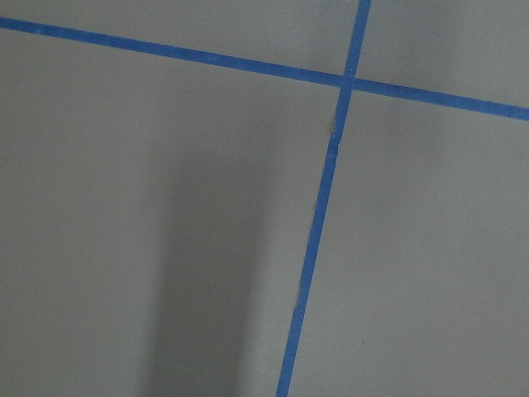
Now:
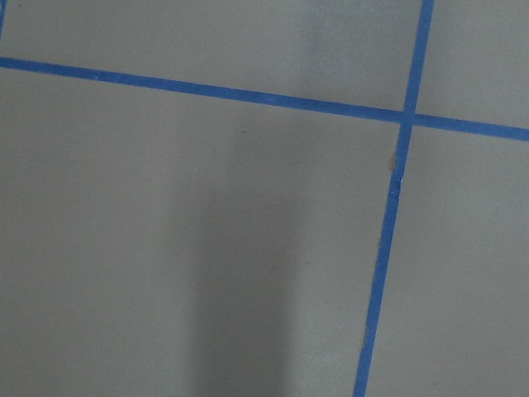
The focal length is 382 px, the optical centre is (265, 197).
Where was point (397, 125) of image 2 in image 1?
[338, 89]
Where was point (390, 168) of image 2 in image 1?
[328, 131]
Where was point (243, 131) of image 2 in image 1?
[185, 91]
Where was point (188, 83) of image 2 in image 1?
[132, 40]
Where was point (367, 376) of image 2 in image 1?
[299, 334]
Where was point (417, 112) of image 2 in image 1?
[357, 76]
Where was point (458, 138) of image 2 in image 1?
[395, 104]
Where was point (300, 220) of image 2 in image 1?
[239, 181]
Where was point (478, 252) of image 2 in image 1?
[409, 216]
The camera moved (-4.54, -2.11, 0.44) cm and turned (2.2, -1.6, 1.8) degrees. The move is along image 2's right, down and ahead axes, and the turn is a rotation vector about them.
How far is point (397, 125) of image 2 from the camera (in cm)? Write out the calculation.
Match in image 1: (338, 89)
Lens distortion: small
Corrected for the turn = (338, 89) rotated by (-2.2, 1.6, -1.8) degrees = (345, 102)
Shift in x = 345 - 397 = -52 px
Pixels from centre = 345 - 265 = 80 px
Depth = (focal length * move right - pixels from centre * move ahead) / shift = (382 * (-4.54) - 80 * 0.44) / (-52) = (-1734.28 - 35.2) / (-52) = -1769.48 / (-52) = 34.0 cm
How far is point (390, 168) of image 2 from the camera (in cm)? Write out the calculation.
Match in image 1: (328, 131)
Lens distortion: small
Corrected for the turn = (328, 131) rotated by (-2.2, 1.6, -1.8) degrees = (337, 144)
Shift in x = 337 - 390 = -53 px
Pixels from centre = 337 - 265 = 72 px
Depth = (focal length * move right - pixels from centre * move ahead) / shift = (382 * (-4.54) - 72 * 0.44) / (-53) = (-1734.28 - 31.68) / (-53) = -1765.96 / (-53) = 33.3 cm
